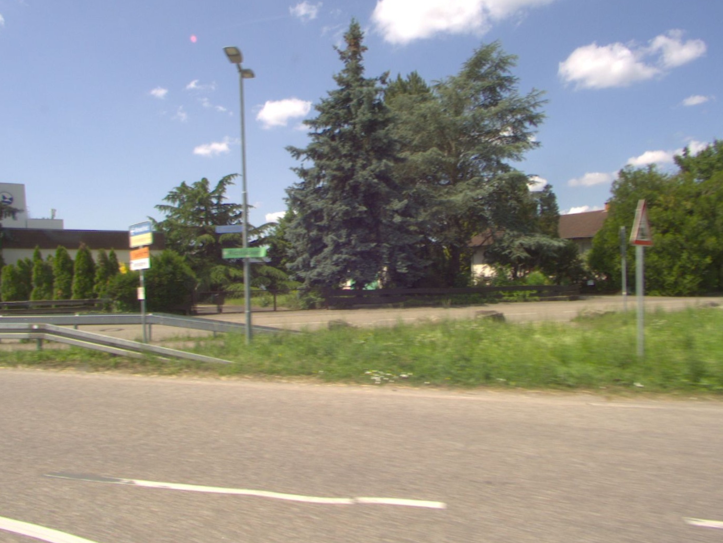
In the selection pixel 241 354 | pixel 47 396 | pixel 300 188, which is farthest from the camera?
pixel 300 188

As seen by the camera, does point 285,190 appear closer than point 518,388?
No

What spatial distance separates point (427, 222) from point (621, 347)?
65.3 feet

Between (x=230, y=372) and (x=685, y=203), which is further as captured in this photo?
(x=685, y=203)

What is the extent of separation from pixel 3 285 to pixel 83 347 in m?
14.5

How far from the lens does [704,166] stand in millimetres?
46881

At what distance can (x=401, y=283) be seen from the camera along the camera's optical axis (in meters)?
33.1

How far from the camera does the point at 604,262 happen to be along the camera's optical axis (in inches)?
1492

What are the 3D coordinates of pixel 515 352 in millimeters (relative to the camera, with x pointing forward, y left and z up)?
(9198, -2739, -1387)

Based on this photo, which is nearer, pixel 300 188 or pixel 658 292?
pixel 300 188

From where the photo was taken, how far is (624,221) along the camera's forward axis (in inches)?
1457

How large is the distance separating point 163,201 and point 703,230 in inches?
1672

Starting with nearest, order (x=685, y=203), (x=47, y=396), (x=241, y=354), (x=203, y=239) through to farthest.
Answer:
(x=47, y=396) < (x=241, y=354) < (x=685, y=203) < (x=203, y=239)

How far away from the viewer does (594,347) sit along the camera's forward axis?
9.18m

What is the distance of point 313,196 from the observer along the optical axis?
26.8 metres

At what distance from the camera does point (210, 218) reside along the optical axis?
44826 millimetres

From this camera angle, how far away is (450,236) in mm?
31335

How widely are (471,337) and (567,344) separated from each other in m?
1.67

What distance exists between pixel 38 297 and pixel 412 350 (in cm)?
1954

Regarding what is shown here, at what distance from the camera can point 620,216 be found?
1473 inches

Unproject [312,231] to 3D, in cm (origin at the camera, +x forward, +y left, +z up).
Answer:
(2646, 253, 199)

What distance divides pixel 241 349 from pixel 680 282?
112 feet

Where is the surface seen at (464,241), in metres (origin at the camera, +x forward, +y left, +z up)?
(35.33, -6.92, 1.95)
